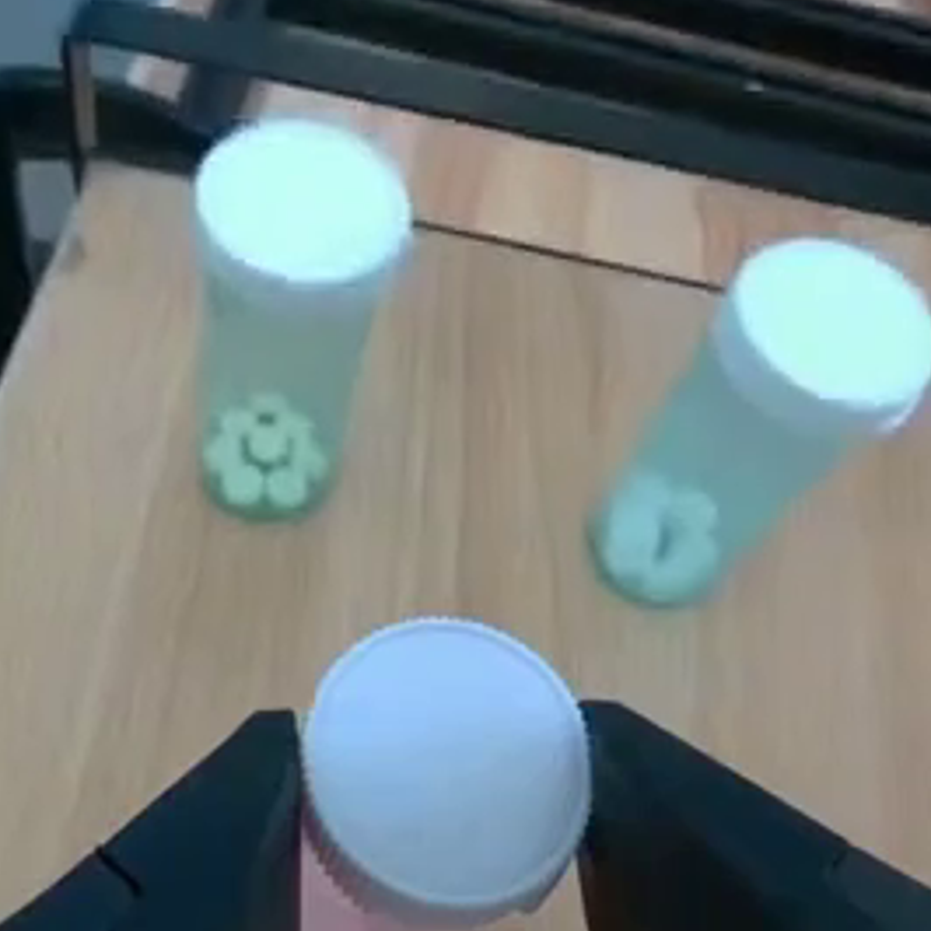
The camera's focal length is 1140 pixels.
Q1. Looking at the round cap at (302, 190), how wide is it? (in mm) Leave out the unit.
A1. 26

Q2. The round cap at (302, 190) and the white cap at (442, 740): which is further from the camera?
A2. round cap

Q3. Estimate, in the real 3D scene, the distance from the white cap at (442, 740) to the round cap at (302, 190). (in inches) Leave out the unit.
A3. 3

